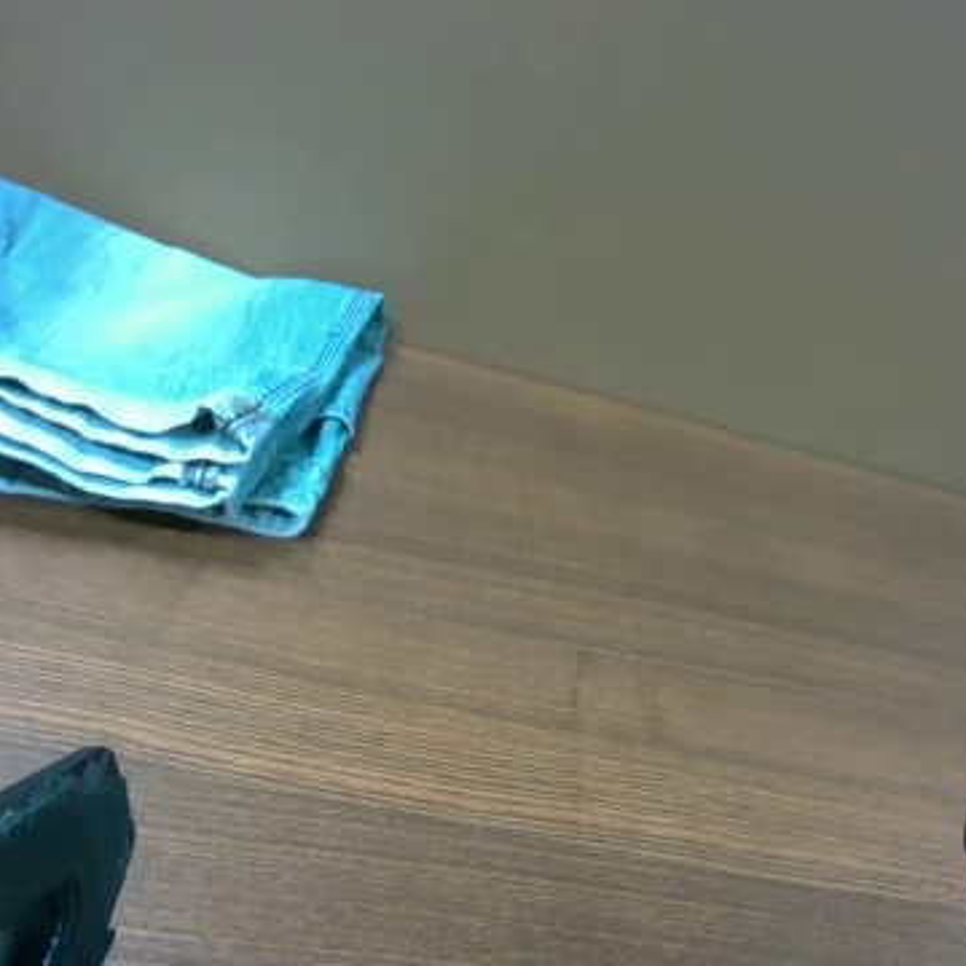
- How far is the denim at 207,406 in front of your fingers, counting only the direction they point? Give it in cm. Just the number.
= 26.4
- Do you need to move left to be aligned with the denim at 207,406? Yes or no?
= Yes
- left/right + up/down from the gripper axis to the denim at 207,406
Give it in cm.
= 14.4 to the left, 5.6 down
